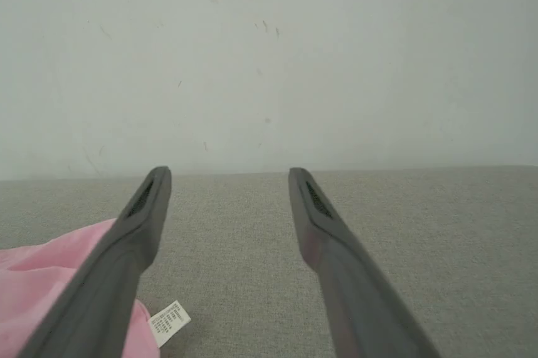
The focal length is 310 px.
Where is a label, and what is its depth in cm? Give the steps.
Position in the image: (170, 322)
Edges: (153, 333), (185, 311)
Size in pixels = √((185 − 153)² + (333 − 311)²) = 39 px
Physical size ≈ 2.6 cm
Distance = focal length × physical size / size in pixels = 310 × 2.6 / 39 = 20.7 cm
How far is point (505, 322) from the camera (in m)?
0.212
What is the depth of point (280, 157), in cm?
59.2
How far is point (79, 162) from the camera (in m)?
0.675
